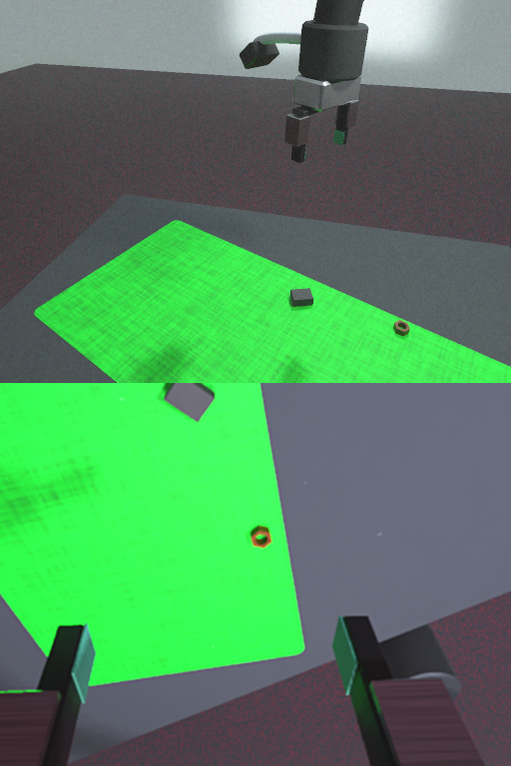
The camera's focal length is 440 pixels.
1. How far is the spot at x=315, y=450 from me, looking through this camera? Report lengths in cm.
38.1
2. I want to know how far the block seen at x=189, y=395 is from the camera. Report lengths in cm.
32.4
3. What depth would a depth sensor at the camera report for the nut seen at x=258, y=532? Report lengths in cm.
42.1
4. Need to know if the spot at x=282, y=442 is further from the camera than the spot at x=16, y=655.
no
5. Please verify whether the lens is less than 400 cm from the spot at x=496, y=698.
yes
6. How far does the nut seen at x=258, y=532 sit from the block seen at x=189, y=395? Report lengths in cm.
14.7
